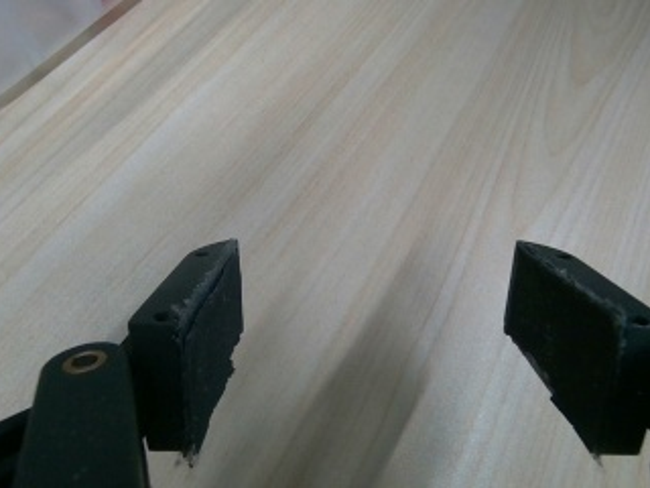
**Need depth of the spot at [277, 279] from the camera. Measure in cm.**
about 12.9 cm

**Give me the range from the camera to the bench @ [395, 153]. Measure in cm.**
about 15.3 cm

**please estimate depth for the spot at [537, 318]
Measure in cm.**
about 8.6 cm

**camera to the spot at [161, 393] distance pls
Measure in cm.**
about 6.7 cm

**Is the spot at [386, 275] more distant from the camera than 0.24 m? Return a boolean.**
false

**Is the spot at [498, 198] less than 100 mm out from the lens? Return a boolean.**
false

